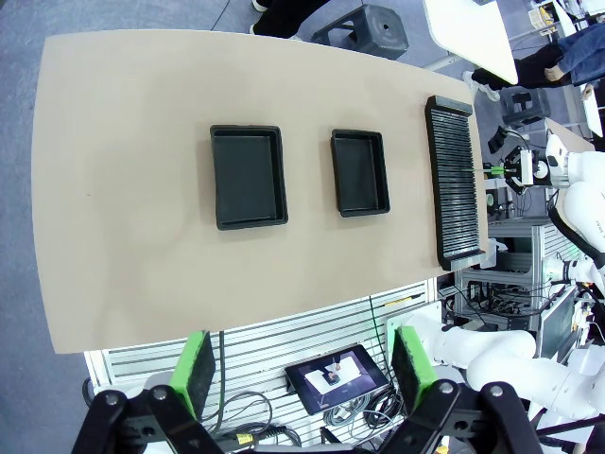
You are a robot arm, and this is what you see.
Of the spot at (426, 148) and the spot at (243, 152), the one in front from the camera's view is the spot at (243, 152).
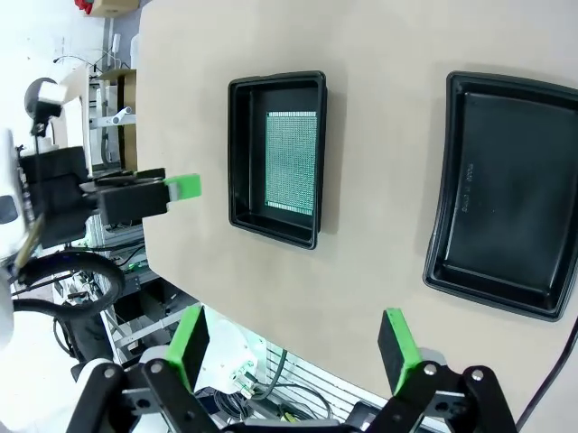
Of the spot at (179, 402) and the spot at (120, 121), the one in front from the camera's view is the spot at (179, 402).
